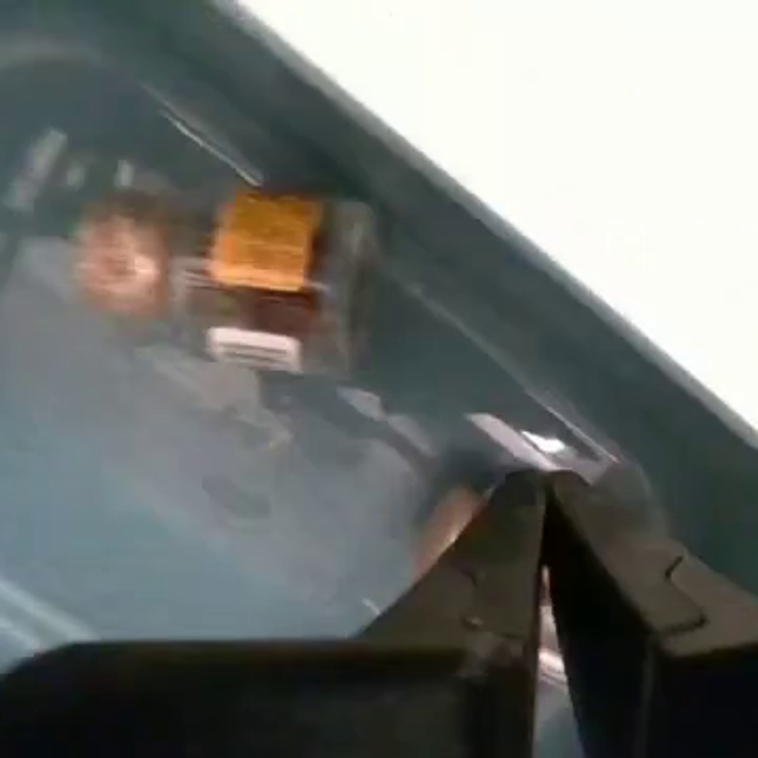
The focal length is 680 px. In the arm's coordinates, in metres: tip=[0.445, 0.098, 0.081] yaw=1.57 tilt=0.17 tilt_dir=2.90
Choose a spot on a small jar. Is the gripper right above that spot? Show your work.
Small jar: pixel (272, 266)
Where the gripper would land: (508, 387)
Gap right in the picture: about -0.055 m
Gap up in the picture: about 0.035 m
Picture right, in the arm's axes = (cos(yaw), sin(yaw)) = (cos(1.57), sin(1.57)) = (0.001, 1.000)
Picture up, in the arm's axes = (-sin(yaw), cos(yaw)) = (-1.000, 0.001)
Move = gap right * picture right + gap up * picture up = -0.055 * (0.001, 1.000) + 0.035 * (-1.000, 0.001) = (-0.035, -0.055) m
Target = tip + move = (0.445, 0.098) + (-0.035, -0.055) = (0.410, 0.043) m
Distance to move = sqrt((-0.035)^2 + (-0.055)^2) = 0.065 m
Lined up (within 0.02 m)? 0.065 >= 0.02, so no
